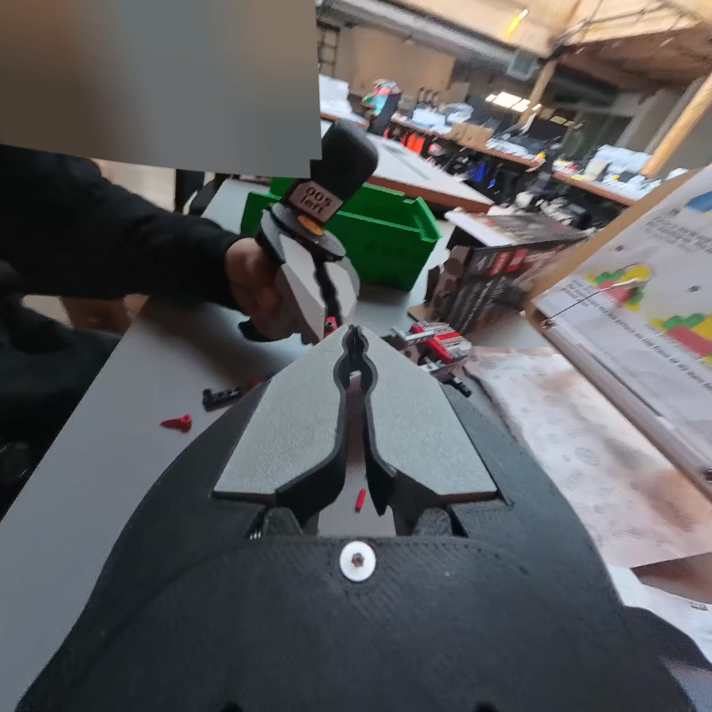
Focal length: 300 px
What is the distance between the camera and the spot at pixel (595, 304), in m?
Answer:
0.345 m
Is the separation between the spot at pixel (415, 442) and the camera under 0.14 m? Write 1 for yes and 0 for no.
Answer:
1
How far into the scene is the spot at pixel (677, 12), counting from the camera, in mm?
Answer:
3998 mm
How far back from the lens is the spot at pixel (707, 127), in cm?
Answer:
473.3 cm
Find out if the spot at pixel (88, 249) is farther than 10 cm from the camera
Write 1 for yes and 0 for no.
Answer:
1
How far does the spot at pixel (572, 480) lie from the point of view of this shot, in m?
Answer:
0.270 m
